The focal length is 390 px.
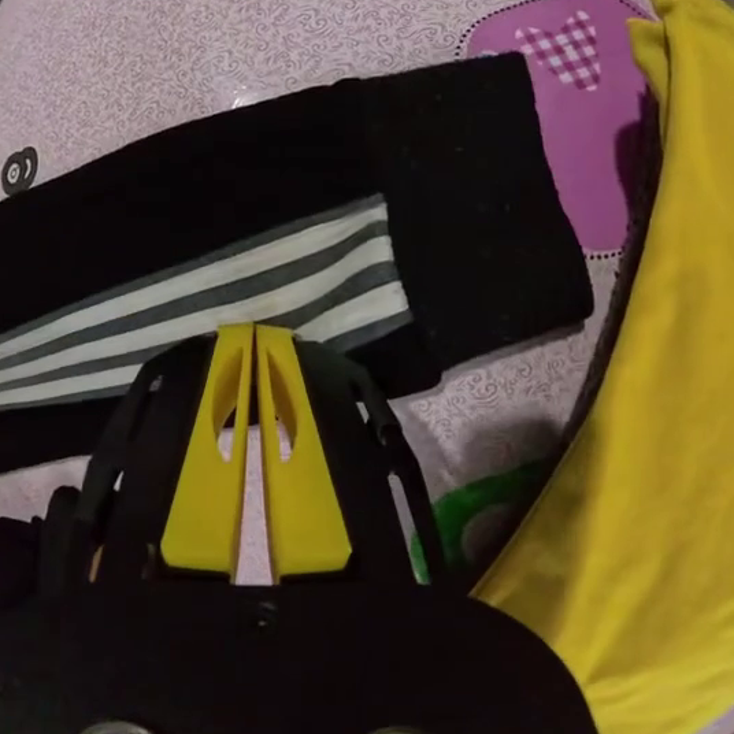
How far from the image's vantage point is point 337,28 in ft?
0.440

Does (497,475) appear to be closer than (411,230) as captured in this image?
No

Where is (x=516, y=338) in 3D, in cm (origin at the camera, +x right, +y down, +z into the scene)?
(6.1, -1.0, 15.4)

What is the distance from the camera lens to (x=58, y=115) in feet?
0.489

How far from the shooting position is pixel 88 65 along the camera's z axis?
0.460ft

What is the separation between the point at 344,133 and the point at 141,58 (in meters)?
0.128

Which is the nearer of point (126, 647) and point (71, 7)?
point (126, 647)

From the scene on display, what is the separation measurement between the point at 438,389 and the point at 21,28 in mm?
379

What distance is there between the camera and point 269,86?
0.142 metres

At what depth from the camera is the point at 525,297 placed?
5.76 inches

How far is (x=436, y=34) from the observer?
0.133m

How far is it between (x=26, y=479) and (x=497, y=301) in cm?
35.2

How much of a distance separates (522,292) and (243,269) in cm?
11.7

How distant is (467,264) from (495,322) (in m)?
0.025

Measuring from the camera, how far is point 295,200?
153mm

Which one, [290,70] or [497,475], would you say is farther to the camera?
[497,475]

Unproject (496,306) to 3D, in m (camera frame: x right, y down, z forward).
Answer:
(0.051, -0.022, 0.149)

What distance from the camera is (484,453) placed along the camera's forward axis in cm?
17.7

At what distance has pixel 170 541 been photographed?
0.188 ft

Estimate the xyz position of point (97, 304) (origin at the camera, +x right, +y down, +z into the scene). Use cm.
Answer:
(-14.5, -3.2, 17.4)

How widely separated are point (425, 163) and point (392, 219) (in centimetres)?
2.6
